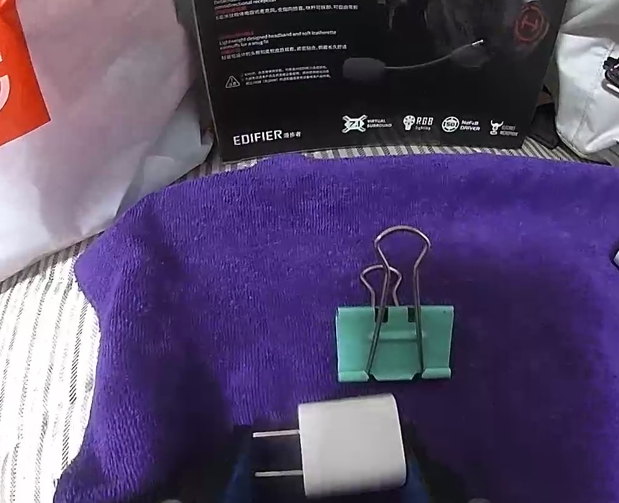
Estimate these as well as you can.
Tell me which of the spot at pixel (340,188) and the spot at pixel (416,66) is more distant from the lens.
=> the spot at pixel (416,66)
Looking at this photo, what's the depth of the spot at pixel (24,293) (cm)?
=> approximately 17 cm
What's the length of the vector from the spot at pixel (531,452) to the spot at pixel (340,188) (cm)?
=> approximately 13 cm
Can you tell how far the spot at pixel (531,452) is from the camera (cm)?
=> approximately 10 cm
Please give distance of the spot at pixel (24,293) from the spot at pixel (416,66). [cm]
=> approximately 25 cm
